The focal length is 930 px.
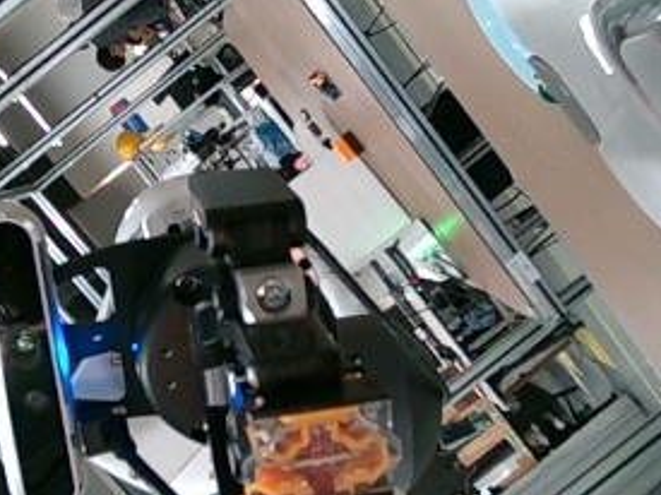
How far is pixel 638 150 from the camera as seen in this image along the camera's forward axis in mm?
495

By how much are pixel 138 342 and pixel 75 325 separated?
0.081ft

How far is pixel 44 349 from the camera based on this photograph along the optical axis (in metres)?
0.335

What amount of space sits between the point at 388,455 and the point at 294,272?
0.056 m

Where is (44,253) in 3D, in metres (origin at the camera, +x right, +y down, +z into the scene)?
(-0.103, 0.002, 0.334)

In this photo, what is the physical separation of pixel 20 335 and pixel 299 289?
0.423 feet

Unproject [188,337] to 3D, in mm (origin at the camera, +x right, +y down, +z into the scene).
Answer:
(-49, 31, 317)

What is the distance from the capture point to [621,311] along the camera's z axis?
147.8cm

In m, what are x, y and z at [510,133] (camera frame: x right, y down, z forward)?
(0.253, -0.160, 1.316)

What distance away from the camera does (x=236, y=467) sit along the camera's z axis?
0.257 metres

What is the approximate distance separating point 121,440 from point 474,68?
1.000m

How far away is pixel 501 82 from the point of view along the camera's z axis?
3.940ft

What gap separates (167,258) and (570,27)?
24.9 cm

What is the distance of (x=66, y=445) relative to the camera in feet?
1.120

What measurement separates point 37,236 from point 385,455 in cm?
15.8

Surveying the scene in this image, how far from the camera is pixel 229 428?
26.5 centimetres

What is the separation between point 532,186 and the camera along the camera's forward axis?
1420 millimetres

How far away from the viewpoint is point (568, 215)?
1360mm
